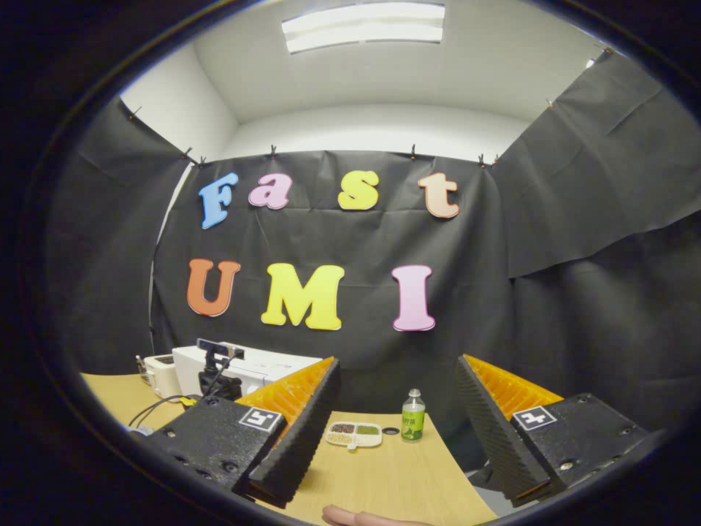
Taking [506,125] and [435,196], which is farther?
[506,125]

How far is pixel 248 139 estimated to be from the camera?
169.0cm

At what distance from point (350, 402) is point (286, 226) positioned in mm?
936

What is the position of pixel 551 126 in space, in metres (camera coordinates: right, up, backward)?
(0.781, 0.667, -0.521)

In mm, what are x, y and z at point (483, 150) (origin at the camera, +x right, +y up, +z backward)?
(963, 996, -1385)

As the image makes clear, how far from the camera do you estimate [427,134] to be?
147.5 cm

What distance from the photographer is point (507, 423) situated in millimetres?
53

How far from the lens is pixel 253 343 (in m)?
0.928

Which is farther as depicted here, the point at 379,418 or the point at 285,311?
the point at 285,311

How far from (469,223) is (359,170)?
0.634 meters

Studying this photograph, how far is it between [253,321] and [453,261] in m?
0.927

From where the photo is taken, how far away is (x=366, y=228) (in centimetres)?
104.6

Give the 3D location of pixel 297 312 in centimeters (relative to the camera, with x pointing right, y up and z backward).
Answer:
(-23.0, -23.4, -96.2)

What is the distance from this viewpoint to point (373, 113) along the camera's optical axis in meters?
1.638

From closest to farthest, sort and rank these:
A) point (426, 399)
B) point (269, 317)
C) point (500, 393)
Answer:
point (500, 393), point (426, 399), point (269, 317)

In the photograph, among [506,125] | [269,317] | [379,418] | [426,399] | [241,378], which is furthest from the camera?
[506,125]

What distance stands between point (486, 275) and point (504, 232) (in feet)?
0.868

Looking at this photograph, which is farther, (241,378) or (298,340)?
(298,340)

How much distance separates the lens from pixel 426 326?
878mm

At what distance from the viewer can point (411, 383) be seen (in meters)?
0.826

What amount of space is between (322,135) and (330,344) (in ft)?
5.384

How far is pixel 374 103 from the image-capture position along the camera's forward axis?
5.647 ft

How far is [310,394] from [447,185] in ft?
3.898
